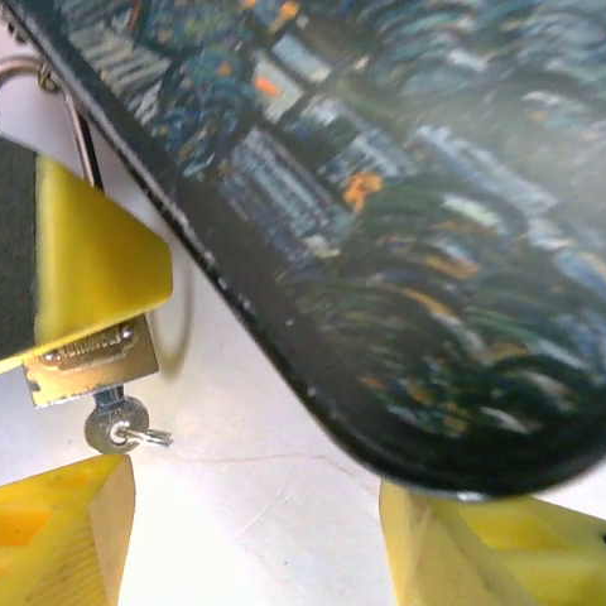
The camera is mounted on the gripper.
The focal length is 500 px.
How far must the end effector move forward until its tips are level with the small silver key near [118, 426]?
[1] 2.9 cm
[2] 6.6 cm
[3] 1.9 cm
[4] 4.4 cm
1
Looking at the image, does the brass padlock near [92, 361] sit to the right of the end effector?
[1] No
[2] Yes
1
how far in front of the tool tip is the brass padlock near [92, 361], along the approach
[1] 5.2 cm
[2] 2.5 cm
2
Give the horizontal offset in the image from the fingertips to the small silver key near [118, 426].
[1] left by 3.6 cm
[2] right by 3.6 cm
1
